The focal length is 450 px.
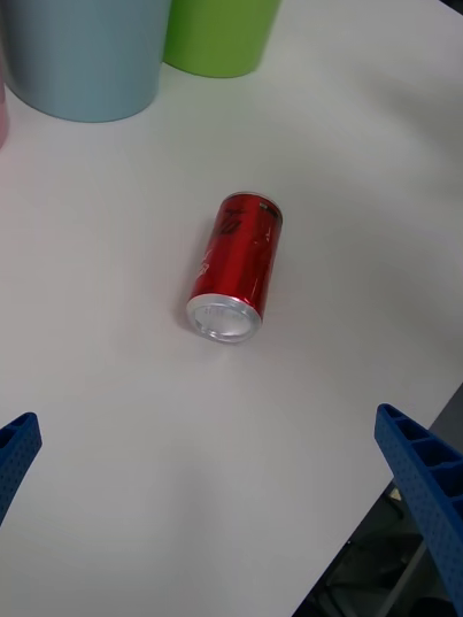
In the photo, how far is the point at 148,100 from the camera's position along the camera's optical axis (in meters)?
0.43

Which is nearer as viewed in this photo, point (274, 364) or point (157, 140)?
point (274, 364)

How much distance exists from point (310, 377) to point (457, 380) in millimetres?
124

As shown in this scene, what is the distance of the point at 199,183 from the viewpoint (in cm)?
40.2

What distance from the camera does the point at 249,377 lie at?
316 millimetres

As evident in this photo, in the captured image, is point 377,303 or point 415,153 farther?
point 415,153

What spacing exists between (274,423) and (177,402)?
0.215ft

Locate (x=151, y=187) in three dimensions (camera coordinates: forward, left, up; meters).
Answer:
(0.385, 0.070, 0.104)

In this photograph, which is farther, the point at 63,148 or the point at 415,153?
the point at 415,153

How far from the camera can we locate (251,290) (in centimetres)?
29.3

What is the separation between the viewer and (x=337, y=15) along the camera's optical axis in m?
0.64

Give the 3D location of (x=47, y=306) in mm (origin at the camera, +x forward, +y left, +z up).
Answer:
(306, 127, 2)

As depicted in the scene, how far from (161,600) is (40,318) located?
0.18 m

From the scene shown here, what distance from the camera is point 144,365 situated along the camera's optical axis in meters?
0.30

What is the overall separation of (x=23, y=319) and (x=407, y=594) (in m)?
0.49

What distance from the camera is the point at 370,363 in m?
0.35

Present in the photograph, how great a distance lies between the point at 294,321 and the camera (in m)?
0.35
